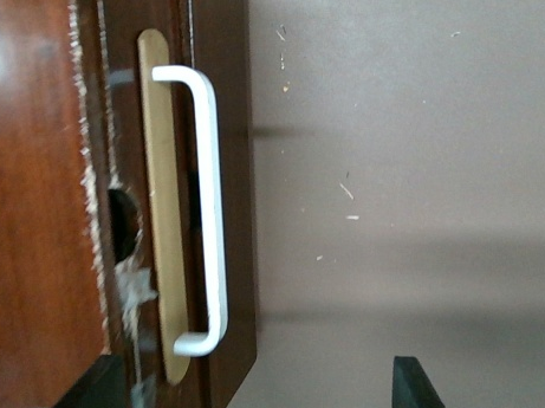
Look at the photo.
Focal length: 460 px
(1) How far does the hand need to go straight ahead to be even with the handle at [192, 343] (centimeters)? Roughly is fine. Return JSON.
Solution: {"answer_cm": 10}
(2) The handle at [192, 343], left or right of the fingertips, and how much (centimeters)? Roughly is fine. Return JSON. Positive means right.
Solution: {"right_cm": -5}
